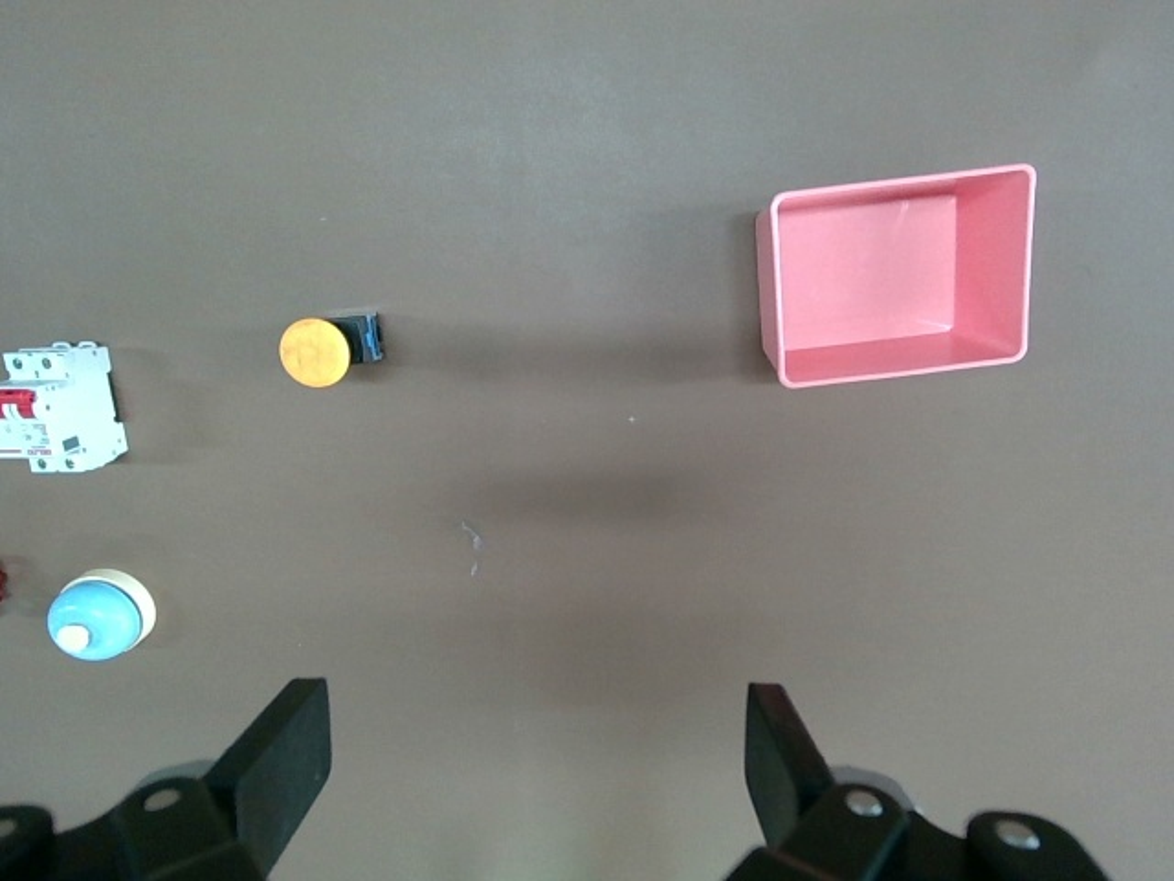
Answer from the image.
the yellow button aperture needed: 3.8cm
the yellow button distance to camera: 39.5cm
